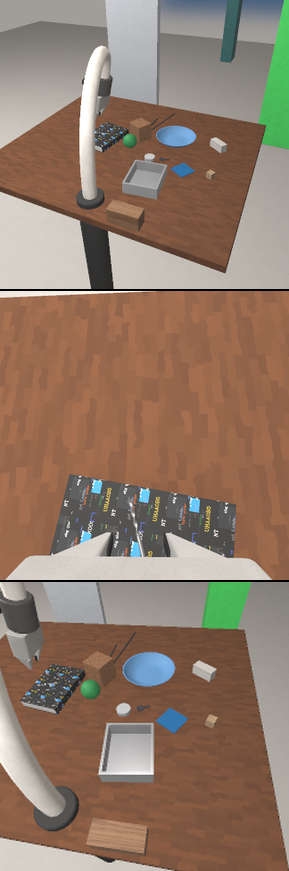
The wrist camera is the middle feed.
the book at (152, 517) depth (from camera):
0.196 m
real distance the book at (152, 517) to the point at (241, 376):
0.209 m
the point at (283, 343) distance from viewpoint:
0.273 m
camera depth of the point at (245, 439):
0.240 m
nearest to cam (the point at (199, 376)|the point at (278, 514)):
The point at (278, 514)
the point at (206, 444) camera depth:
0.238 m
